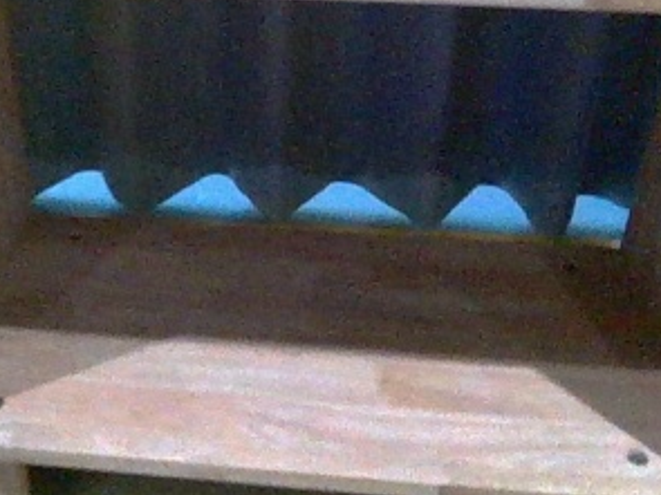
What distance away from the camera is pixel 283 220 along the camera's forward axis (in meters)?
0.870

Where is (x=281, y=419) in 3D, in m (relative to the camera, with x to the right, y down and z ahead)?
(-0.036, 0.122, 0.642)

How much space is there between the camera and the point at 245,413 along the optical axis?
2.117 ft

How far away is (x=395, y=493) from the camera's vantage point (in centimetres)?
61.0

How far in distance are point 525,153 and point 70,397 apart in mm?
471

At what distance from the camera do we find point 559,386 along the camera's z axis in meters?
0.688

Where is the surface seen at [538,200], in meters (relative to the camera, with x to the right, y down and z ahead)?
(0.195, -0.046, 0.865)

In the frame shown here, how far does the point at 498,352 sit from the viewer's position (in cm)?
71.7

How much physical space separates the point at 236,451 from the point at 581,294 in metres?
0.346

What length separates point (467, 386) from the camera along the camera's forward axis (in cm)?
68.2

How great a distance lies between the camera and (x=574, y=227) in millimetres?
886

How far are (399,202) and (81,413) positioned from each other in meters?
0.379

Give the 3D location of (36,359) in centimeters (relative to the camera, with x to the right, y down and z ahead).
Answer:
(-22.6, 8.6, 67.4)

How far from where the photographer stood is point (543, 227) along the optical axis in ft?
2.867

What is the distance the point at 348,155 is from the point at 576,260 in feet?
0.756

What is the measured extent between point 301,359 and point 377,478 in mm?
128

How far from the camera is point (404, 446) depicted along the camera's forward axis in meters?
0.628
